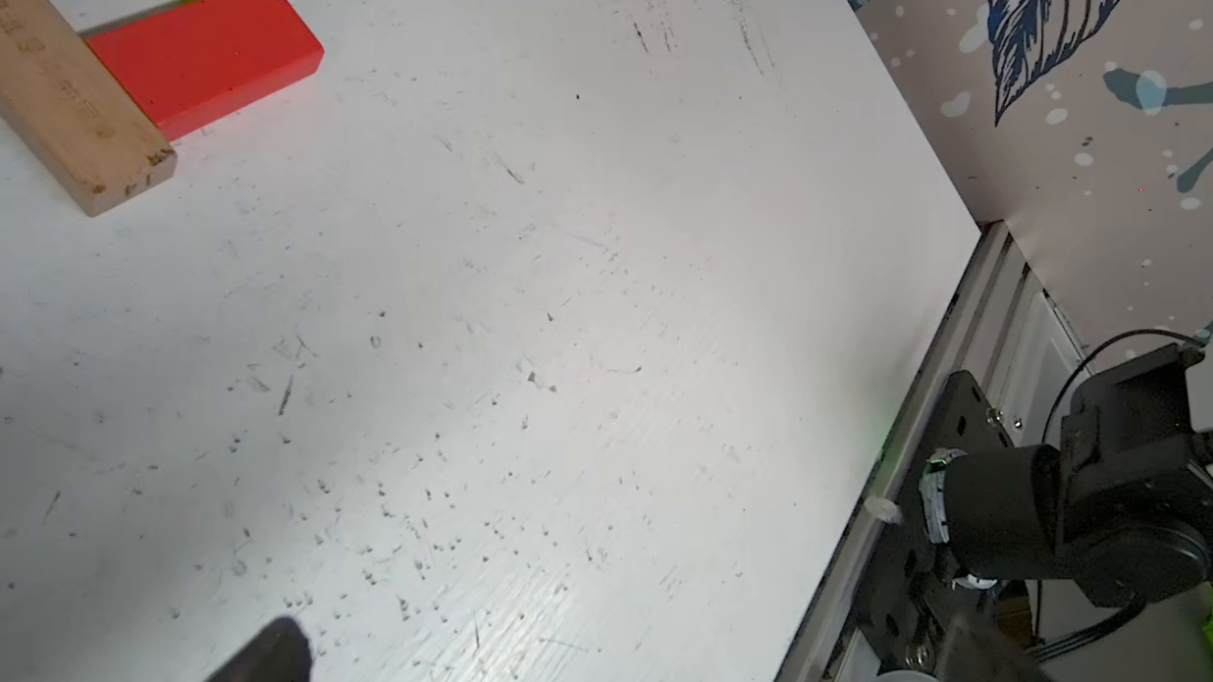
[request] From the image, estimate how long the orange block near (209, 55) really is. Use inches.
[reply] Somewhere around 2.3in.
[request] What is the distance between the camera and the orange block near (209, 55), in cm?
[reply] Around 20.6cm.
